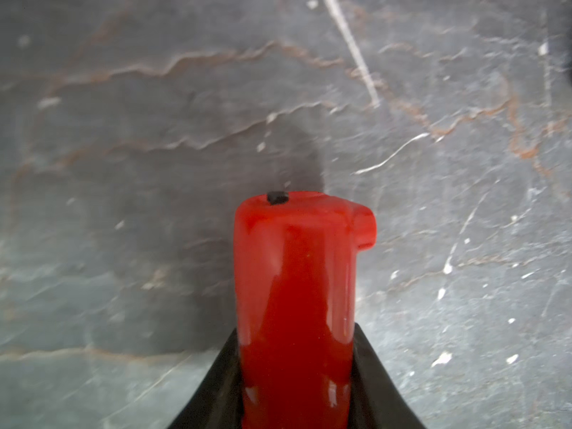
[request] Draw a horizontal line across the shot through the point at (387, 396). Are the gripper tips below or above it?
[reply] above
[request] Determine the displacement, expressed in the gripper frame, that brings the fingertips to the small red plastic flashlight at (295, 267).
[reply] 0.0 inches to the left / 1.9 inches up / 0.6 inches back
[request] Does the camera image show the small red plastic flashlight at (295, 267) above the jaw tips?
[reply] yes
